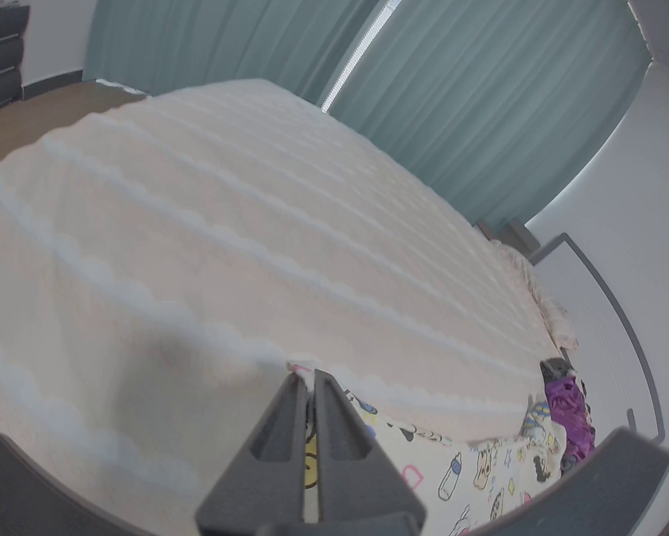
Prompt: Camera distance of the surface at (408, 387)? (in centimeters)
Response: Around 18.0cm.

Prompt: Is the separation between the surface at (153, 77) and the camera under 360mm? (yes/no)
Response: No.

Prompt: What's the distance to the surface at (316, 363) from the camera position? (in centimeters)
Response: Around 14.5cm.

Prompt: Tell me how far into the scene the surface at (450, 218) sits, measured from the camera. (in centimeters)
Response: Around 81.1cm.

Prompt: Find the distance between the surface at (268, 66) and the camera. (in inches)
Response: Around 34.1in.

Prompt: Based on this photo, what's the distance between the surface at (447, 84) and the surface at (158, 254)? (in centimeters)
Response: Around 143.7cm.

